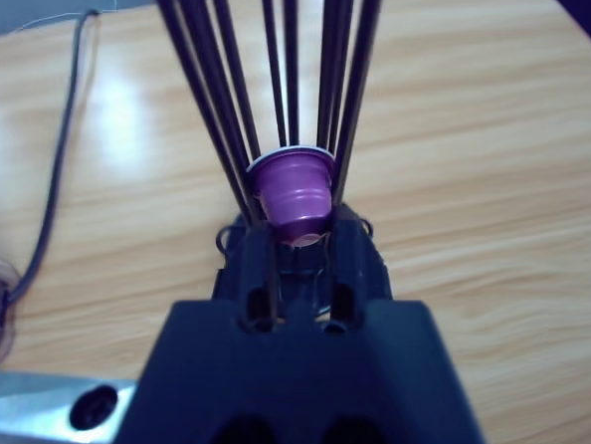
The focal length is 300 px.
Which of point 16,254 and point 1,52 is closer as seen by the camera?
point 16,254

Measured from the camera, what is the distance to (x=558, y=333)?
0.671 feet

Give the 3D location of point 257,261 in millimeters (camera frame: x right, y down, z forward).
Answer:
(-10, 11, 80)

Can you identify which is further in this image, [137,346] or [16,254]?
[16,254]

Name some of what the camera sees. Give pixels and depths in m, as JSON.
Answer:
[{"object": "purple capsule", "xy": [294, 190], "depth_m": 0.100}]

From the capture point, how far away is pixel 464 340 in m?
0.205

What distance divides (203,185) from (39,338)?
0.167m

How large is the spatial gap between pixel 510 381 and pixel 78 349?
30.4cm

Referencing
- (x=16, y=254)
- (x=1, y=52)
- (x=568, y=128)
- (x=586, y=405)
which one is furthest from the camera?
(x=1, y=52)

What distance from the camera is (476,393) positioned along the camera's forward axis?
0.190m

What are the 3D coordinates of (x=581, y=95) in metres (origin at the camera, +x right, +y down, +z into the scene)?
(0.297, -0.132, 0.297)

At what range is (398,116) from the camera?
0.291 m

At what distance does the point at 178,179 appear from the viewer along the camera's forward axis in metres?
0.268

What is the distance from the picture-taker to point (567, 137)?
27.5cm

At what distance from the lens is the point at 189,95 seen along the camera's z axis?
310mm

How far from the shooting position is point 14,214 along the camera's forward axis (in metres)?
0.257

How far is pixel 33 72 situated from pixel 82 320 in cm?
29.9

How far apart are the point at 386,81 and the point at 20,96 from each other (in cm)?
39.0
